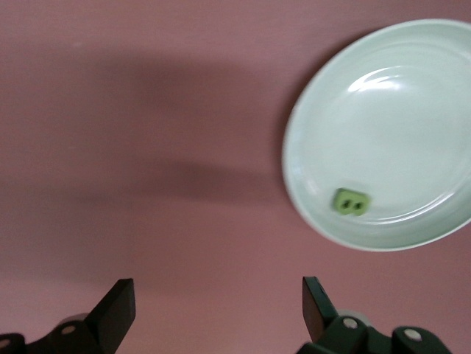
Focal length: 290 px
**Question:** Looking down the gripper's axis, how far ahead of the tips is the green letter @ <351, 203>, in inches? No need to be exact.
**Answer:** 4 in.

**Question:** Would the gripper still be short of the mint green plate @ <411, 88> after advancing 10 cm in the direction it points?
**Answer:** No.

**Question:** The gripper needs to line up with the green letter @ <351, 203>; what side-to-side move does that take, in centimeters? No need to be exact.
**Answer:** Right: 12 cm.

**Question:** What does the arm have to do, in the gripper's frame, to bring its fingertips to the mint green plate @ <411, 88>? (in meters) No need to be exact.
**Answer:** Right: 0.16 m / up: 0.13 m / forward: 0.09 m.

